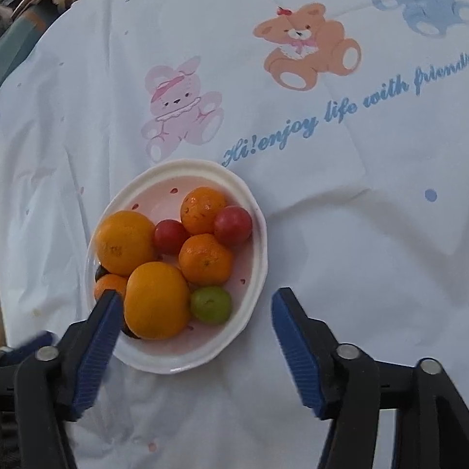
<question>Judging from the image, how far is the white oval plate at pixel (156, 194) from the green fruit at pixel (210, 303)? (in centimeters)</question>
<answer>14.0 cm</answer>
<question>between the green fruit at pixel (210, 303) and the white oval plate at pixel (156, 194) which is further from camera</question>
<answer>the white oval plate</answer>
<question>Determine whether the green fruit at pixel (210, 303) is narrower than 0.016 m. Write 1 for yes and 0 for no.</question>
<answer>0</answer>
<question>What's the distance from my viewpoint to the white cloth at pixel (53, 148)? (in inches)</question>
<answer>17.7 in</answer>
